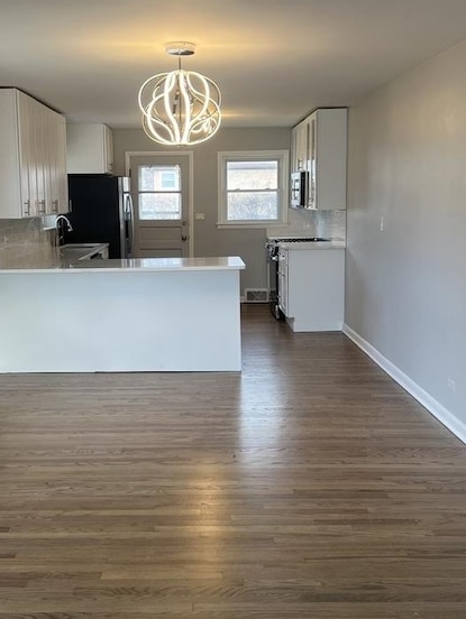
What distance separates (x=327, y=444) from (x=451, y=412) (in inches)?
32.9

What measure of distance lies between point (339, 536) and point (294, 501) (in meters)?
0.35

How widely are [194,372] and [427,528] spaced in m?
2.76

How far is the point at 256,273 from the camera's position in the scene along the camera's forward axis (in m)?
8.80

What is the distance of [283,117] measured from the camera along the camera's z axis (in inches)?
294

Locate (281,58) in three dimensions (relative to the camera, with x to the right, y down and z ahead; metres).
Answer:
(0.31, -1.63, 4.25)

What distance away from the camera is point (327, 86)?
17.7ft

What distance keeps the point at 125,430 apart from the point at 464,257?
2272 millimetres

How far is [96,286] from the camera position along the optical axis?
17.4 ft

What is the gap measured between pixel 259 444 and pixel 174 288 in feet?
6.07

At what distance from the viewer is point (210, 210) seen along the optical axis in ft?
28.3

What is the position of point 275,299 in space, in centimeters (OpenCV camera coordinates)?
(53, -12, 836)

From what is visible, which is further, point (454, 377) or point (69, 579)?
point (454, 377)

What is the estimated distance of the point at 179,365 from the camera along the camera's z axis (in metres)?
5.42

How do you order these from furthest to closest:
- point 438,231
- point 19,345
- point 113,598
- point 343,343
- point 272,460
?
point 343,343, point 19,345, point 438,231, point 272,460, point 113,598

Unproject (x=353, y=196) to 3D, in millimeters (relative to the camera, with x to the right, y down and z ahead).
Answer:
(1169, -1107, 6496)

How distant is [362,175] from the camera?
20.2 ft

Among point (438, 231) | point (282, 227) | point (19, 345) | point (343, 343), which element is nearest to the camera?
point (438, 231)

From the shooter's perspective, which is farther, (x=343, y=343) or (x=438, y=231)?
(x=343, y=343)

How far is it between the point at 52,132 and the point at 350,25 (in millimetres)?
3568

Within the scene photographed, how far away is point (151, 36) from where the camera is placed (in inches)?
140

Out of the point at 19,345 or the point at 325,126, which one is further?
the point at 325,126

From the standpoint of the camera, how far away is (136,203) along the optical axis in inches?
340
